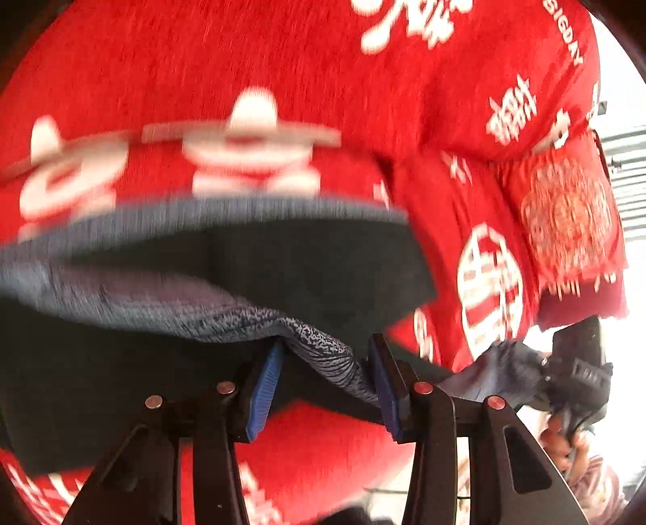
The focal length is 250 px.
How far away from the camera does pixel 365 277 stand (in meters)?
0.253

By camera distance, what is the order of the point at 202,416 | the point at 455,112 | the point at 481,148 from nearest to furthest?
1. the point at 202,416
2. the point at 455,112
3. the point at 481,148

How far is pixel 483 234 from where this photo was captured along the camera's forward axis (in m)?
0.414

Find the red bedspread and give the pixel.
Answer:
(242, 61)

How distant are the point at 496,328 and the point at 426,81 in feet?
1.413

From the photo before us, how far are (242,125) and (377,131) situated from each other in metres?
0.163

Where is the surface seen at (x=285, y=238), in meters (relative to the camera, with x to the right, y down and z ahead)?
(-0.034, -0.031, 0.212)

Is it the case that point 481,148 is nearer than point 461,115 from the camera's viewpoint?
No

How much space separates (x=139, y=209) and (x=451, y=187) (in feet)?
1.521

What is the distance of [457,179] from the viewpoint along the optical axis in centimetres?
41.3

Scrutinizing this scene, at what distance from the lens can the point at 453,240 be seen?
36.6cm

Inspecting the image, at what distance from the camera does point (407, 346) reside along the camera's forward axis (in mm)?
277

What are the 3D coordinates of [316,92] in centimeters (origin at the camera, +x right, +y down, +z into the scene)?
(-0.8, -17.3, 19.0)

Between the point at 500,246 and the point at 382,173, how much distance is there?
32.3cm

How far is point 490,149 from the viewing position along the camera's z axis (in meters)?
0.393

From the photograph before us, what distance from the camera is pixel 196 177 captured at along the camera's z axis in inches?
7.65

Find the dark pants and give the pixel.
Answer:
(250, 283)

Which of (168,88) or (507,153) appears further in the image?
(507,153)

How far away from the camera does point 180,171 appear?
18.7cm
